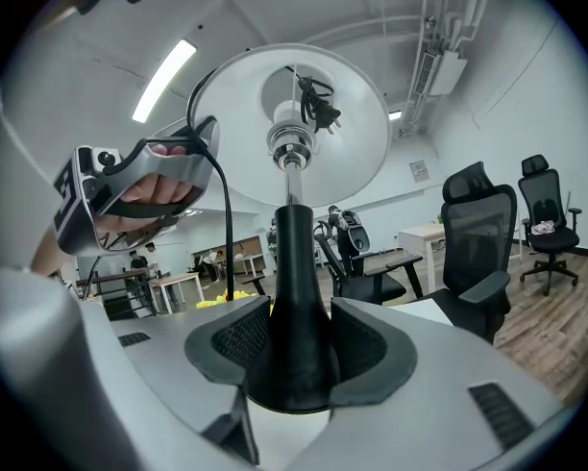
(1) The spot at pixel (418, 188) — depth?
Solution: 2.74m
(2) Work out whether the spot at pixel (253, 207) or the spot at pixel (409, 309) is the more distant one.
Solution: the spot at pixel (253, 207)
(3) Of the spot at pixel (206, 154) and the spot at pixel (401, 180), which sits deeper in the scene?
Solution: the spot at pixel (401, 180)
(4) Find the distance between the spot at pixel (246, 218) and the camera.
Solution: 4.77m
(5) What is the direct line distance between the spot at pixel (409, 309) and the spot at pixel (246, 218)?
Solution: 4.92m
